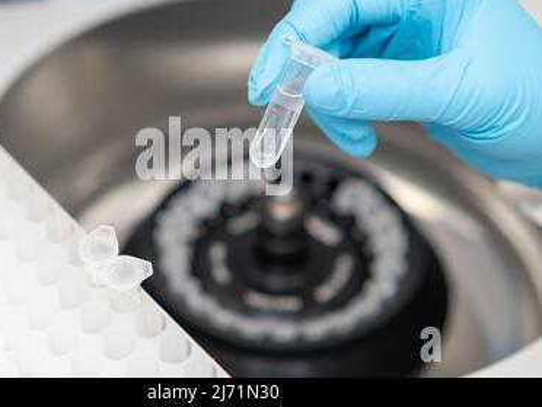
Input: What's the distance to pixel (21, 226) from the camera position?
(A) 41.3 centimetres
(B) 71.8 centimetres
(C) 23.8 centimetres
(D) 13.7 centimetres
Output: (A) 41.3 centimetres
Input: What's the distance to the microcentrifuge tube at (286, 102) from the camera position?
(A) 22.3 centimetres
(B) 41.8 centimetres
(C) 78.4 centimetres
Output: (B) 41.8 centimetres
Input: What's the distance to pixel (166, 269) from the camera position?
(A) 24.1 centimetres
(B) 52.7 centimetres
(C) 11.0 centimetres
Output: (B) 52.7 centimetres
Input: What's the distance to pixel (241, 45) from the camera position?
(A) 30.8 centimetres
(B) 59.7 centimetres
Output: (B) 59.7 centimetres
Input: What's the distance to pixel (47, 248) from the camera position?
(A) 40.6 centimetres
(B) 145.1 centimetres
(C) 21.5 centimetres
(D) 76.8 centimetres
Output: (A) 40.6 centimetres
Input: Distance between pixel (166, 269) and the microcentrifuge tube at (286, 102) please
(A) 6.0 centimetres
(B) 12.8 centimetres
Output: (B) 12.8 centimetres
